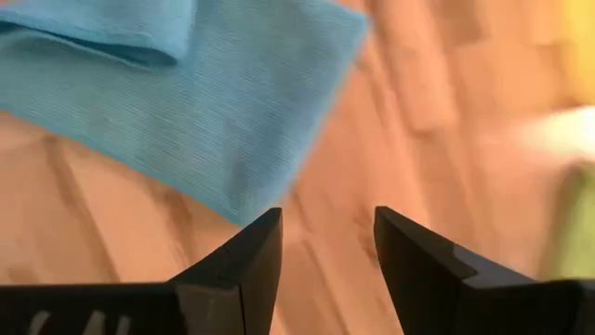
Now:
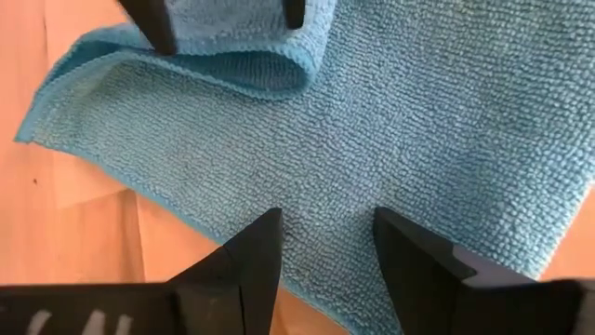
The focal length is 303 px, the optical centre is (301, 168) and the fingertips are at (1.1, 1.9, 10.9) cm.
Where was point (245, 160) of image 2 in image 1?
[142, 112]
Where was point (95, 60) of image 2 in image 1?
[9, 36]
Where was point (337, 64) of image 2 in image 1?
[198, 49]
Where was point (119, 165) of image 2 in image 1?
[38, 114]
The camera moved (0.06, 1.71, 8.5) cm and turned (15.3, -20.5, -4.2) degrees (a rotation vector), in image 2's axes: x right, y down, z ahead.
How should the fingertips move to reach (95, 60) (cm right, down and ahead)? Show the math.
Same point in image 1: (9, 36)
Lens distortion: too large to triangulate
Estimated depth ≈ 13.3 cm
Right of the camera ≈ -9.2 cm
Down from the camera ≈ -4.8 cm
From the fingertips = (right, down, depth) - fingertips = (-9.2, -4.8, 13.3) - (1.1, 1.9, 10.9) = (-10.3, -6.7, 2.4) cm
Would closing now pinch that exact spot? no
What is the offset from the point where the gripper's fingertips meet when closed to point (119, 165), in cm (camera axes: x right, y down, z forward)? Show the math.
Same point in image 1: (38, 114)
Lens distortion: small
With the camera's turn undone = (38, 114) rotated by (-15.3, 20.5, 4.2) degrees = (191, 187)
Shift in x = 191 - 119 = 72 px
Pixels from centre = 191 - 301 = -110 px
Depth = (focal length × move right - pixels from centre × move ahead) / shift = (303 × 0.06 - (-110) × 8.5) / 72 = (18.18 - (-935)) / 72 = 953.18 / 72 = 13.2 cm
Right of the camera ≈ -8.1 cm
Down from the camera ≈ -0.1 cm
From the fingertips = (right, down, depth) - fingertips = (-8.1, -0.1, 13.2) - (1.1, 1.9, 10.9) = (-9.2, -2.0, 2.3) cm
Would closing now pinch that exact spot? no
